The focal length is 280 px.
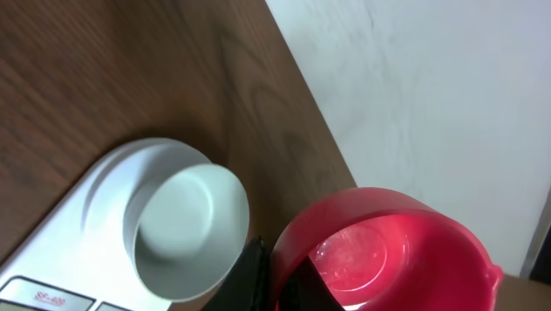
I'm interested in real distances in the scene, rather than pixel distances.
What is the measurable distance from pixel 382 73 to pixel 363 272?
379 millimetres

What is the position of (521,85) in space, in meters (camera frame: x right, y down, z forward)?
(0.302, -0.086, 0.343)

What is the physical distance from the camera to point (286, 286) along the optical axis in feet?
0.238

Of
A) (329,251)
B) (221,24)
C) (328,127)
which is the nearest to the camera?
(329,251)

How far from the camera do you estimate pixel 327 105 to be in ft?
1.741

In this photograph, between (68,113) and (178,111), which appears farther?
(178,111)

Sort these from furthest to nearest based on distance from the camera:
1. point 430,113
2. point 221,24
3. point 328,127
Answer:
point 328,127, point 430,113, point 221,24

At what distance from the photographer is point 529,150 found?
0.414m

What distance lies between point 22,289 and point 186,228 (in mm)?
129

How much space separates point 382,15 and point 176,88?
0.264 metres

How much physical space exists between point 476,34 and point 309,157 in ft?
1.010

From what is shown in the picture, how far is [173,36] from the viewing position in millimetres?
301

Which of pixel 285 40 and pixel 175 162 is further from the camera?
pixel 285 40

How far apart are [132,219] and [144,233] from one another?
50 mm

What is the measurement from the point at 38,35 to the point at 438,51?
0.413 m

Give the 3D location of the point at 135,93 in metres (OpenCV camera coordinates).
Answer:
(-0.136, -0.061, 0.276)

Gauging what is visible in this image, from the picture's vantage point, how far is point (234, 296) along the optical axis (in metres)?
0.061

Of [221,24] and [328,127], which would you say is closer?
[221,24]

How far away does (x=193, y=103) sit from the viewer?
0.328 m

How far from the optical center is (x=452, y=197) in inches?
23.33

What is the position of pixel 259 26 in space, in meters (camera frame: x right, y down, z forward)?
(-0.023, -0.181, 0.399)

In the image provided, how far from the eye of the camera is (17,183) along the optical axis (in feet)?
0.702

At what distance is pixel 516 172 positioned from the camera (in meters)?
0.461
